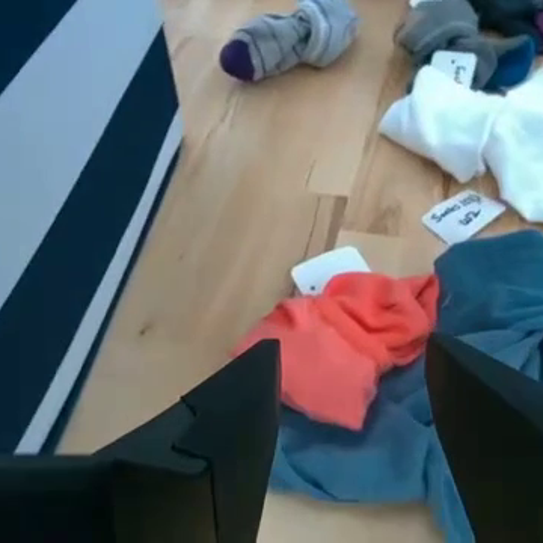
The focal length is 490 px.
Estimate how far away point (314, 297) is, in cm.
26.3
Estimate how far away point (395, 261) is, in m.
0.32
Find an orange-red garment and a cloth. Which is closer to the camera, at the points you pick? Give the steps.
Orange-red garment: at (350, 332), depth ≈ 24.9 cm
Cloth: at (306, 36), depth ≈ 43.0 cm
Depths: 24.9 < 43.0
Closer to the camera: orange-red garment
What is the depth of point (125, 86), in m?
0.29
